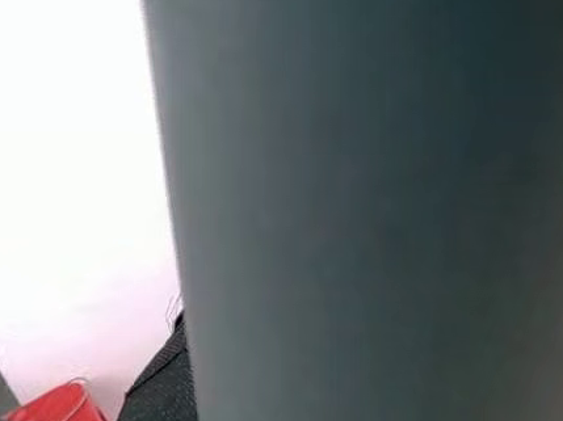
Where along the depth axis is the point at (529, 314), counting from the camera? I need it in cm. 4.7 cm, roughly.
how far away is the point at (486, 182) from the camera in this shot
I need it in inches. Approximately 1.7 in.
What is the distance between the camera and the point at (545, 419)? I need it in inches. Its depth is about 2.1 in.
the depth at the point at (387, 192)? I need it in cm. Maybe 4.4 cm.
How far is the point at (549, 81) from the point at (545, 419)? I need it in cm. 3.5 cm
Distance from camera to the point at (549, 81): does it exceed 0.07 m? No
